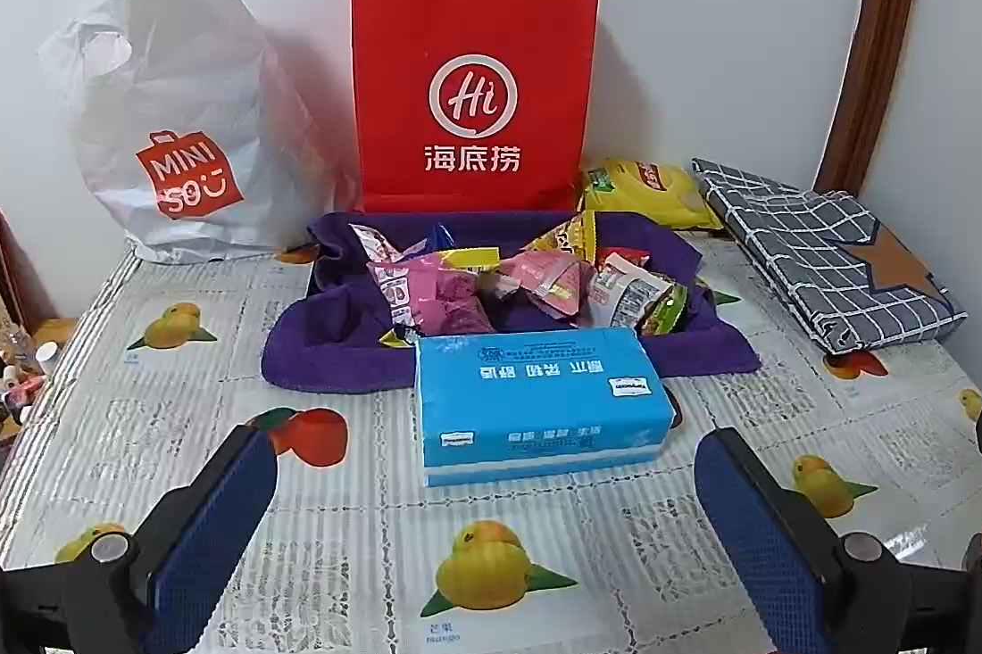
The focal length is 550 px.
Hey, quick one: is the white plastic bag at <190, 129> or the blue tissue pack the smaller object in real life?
blue tissue pack
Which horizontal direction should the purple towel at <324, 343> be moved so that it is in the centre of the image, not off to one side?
right
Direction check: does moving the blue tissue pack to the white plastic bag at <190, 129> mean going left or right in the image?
left
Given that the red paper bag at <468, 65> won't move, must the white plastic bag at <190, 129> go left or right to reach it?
right
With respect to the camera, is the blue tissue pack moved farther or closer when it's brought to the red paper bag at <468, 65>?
farther
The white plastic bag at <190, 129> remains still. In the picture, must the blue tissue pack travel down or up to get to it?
up
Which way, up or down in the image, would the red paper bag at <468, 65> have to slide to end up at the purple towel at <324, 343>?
down
